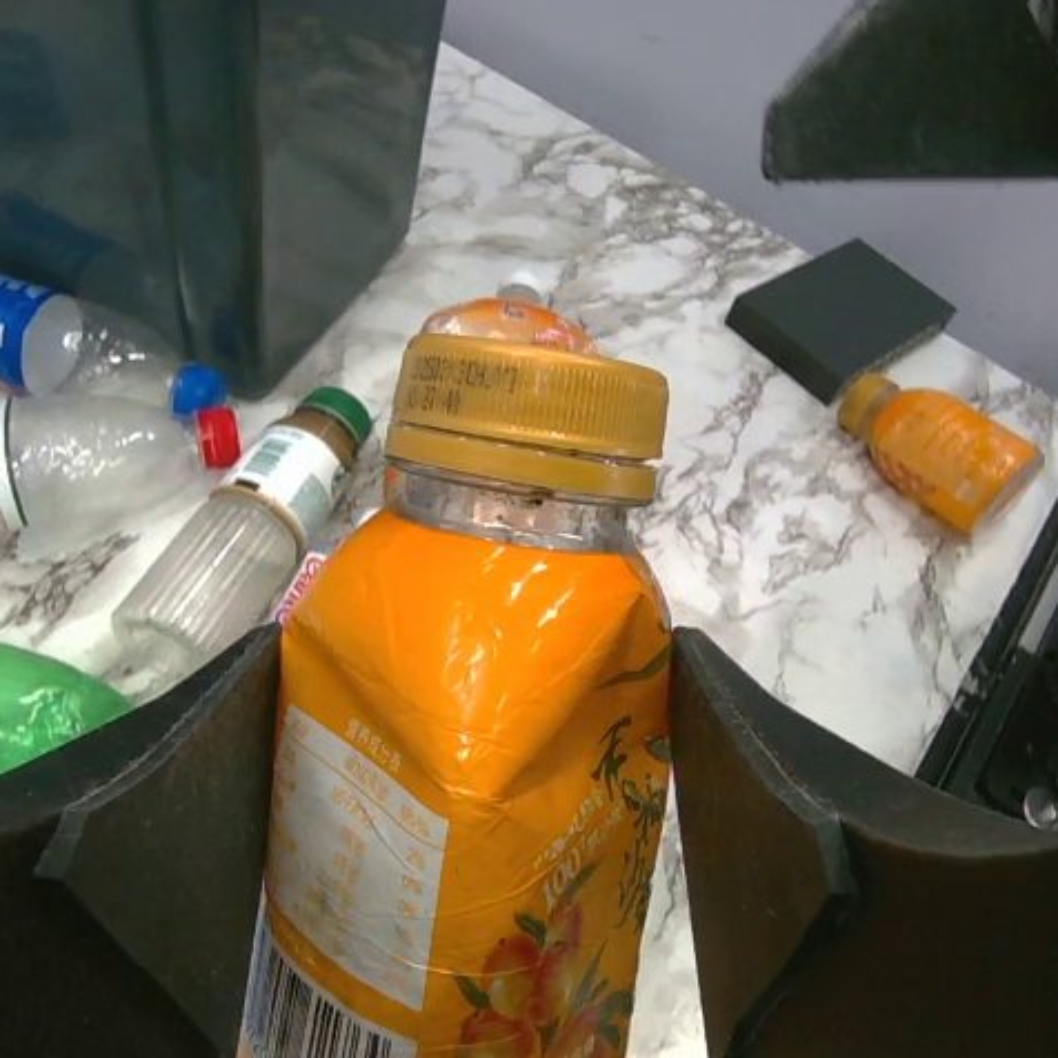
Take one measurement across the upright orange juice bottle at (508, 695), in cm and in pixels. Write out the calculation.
Physical span ≈ 5.7 cm
Endpoints: (283, 672), (668, 712)
Apparent span = √((668 − 283)² + (712 − 672)²) = 387 px
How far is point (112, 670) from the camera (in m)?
0.399
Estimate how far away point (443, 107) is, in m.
0.752
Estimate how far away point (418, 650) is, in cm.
10.8
